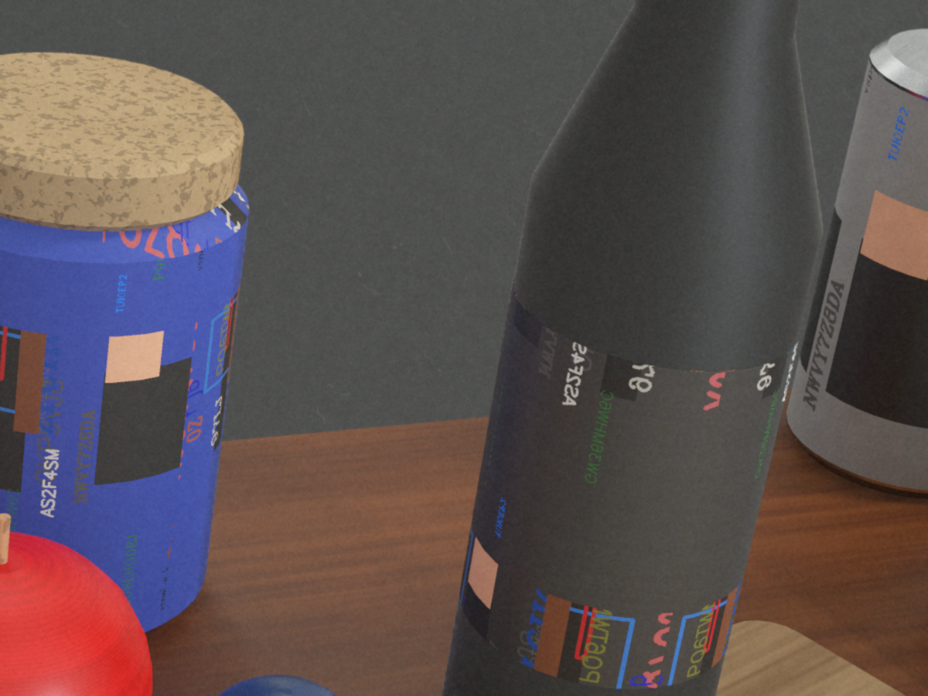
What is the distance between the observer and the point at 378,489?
64.5cm

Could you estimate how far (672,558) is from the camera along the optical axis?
48.7cm

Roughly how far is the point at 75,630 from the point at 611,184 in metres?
0.135

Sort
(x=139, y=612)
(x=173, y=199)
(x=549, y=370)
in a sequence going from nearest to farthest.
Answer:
(x=549, y=370) < (x=173, y=199) < (x=139, y=612)

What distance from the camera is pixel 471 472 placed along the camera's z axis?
662mm

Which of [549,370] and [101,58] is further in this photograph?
[101,58]

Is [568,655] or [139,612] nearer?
[568,655]

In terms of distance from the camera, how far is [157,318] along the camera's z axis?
517mm

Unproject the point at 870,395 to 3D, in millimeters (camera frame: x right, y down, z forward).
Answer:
(115, 13, 674)

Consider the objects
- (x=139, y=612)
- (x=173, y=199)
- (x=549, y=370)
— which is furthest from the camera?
(x=139, y=612)

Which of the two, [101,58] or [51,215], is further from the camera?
[101,58]

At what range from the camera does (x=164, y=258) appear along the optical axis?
0.511 metres

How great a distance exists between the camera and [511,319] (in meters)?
0.490

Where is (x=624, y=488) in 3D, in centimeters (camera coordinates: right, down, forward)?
(3.2, 2.8, 47.9)

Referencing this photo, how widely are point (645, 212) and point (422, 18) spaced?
2627 millimetres

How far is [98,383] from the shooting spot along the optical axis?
517 mm

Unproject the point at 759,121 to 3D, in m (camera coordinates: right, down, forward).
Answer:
(0.056, -0.043, 0.457)

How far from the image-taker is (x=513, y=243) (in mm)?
2433

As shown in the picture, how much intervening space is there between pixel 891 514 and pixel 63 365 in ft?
0.875

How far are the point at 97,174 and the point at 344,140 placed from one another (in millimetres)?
2136

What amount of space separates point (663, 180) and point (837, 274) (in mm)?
230

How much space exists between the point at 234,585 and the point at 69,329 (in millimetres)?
106

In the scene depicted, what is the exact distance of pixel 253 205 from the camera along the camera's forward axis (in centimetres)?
242.3
